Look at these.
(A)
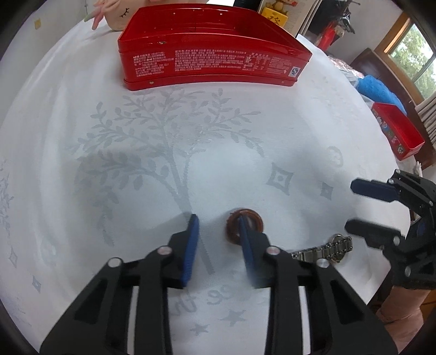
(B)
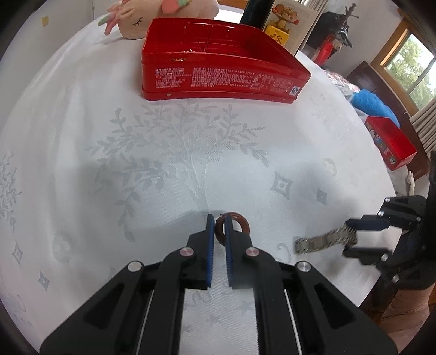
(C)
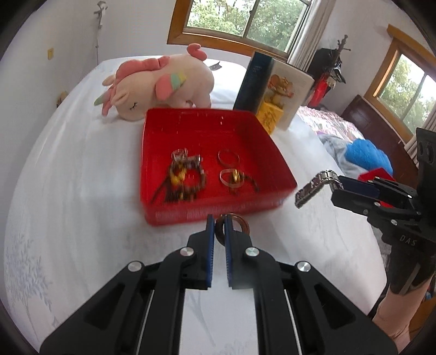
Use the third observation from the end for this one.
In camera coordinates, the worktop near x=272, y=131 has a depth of 17cm.
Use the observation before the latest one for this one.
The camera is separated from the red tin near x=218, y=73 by 18cm.
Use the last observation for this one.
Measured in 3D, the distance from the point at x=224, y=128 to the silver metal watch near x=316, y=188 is 30cm.
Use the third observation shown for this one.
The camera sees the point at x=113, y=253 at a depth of 19cm.
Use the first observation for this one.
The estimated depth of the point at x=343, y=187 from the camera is 17cm.
